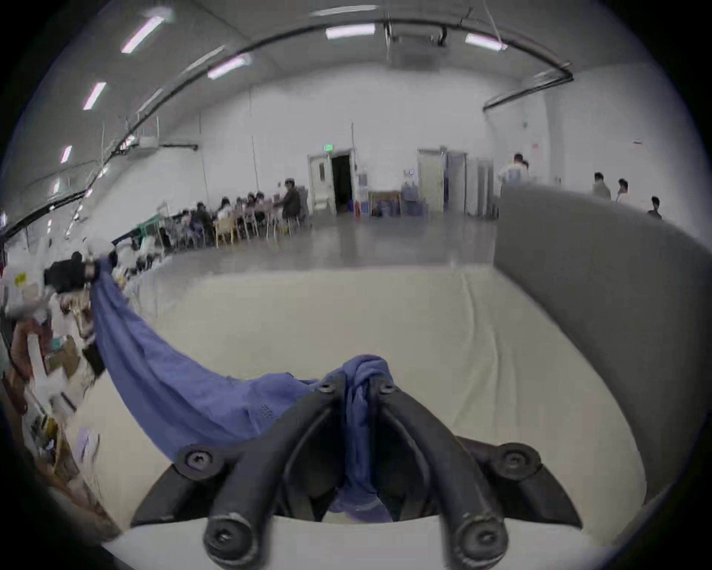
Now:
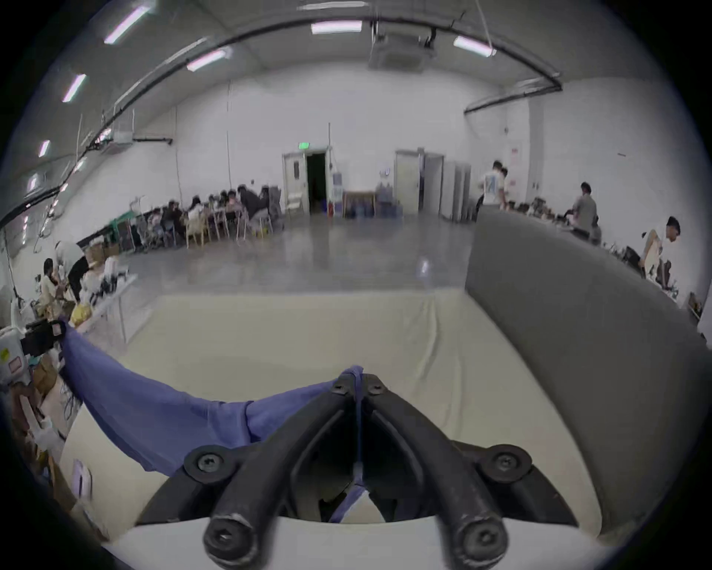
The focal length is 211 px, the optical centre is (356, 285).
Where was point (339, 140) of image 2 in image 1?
[362, 140]
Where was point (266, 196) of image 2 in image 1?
[293, 196]
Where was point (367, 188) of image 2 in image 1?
[392, 188]
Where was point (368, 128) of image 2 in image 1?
[390, 129]
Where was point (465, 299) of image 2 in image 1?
[495, 273]
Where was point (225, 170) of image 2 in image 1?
[251, 173]
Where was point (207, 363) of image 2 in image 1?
[243, 327]
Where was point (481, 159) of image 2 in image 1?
[503, 154]
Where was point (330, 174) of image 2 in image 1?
[355, 175]
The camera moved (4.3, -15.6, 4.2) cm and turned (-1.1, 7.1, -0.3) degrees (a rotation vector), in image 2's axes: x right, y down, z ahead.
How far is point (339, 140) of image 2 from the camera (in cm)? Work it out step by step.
Match in image 1: (362, 140)
Lens distortion: too large to triangulate
Depth by eye ≈ 501.7 cm
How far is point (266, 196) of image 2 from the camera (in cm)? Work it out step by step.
Match in image 1: (293, 196)
Lens distortion: too large to triangulate
Depth by eye ≈ 408.7 cm
